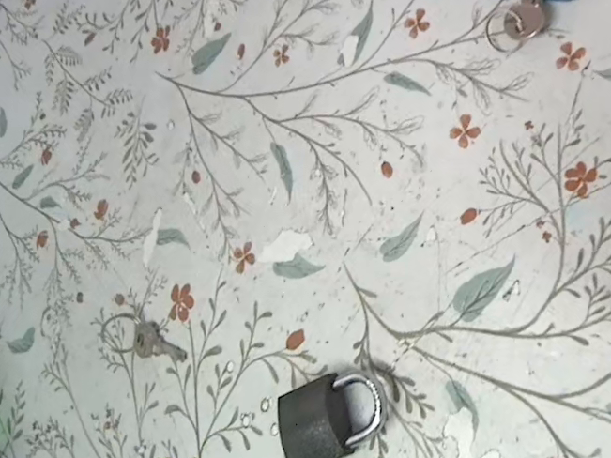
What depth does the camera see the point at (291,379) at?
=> The camera is 30.6 centimetres from the point at (291,379).
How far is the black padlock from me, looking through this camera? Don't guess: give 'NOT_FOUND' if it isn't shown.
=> Looks like 27.3 centimetres.
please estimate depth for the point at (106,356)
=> It's 39.6 centimetres away.
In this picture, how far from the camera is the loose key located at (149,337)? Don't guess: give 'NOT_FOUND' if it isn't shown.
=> Its depth is about 37.4 centimetres.
